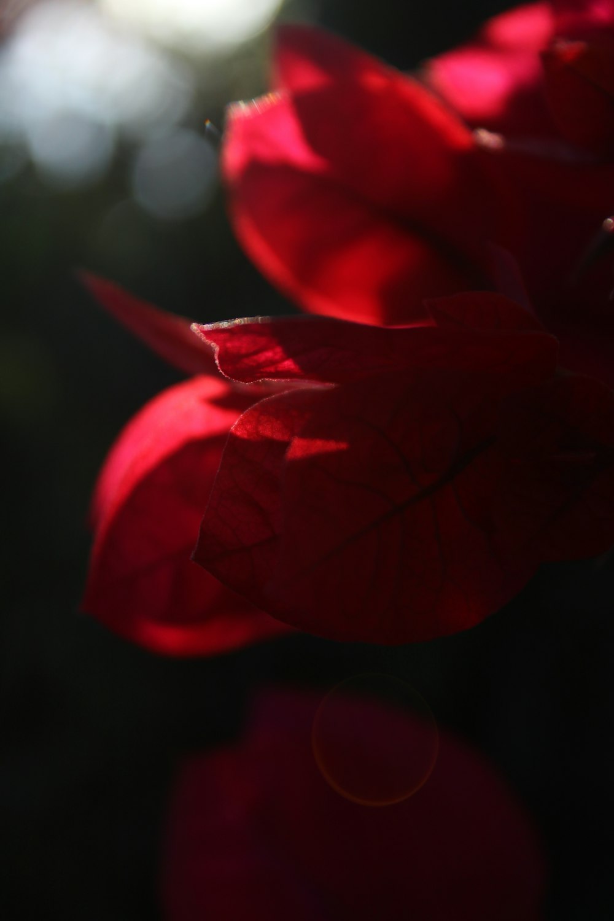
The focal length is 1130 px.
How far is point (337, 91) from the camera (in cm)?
14.0
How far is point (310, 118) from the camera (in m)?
0.143
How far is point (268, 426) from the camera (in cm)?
10.5
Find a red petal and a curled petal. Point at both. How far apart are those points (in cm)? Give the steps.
Red petal: pixel (365, 508), depth: about 10.7 cm
Curled petal: pixel (385, 347), depth: about 10.3 cm
Offset in the image plane: about 1.5 cm
Depth offset = 10.7 - 10.3 = 0.4 cm
Distance = sqrt(offset in the image plane^2 + depth offset^2) = sqrt(1.5^2 + 0.4^2) = 1.6 cm
